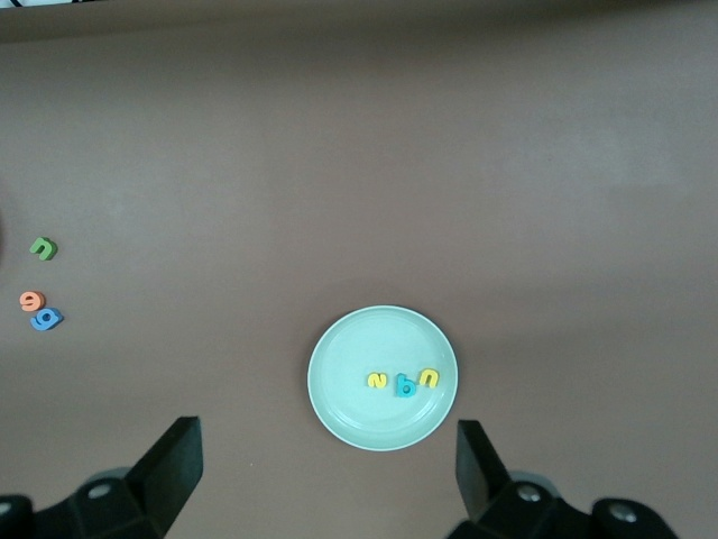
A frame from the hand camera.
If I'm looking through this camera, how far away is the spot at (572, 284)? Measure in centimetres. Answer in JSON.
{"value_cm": 59.4}
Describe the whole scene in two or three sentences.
A plain brownish-grey surface holds a pale mint plate with two yellow letters and a blue one on it. Three more colourful letters, green, orange and blue, lie on the surface near the left edge. Two dark gripper parts reach in from the bottom of the view.
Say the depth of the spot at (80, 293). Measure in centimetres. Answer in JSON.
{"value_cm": 56.7}
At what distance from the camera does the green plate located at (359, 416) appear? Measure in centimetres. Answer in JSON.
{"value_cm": 59.3}
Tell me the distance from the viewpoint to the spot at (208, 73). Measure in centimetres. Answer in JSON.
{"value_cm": 54.7}
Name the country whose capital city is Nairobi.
Nairobi is the capital of Kenya.
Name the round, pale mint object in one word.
Plate
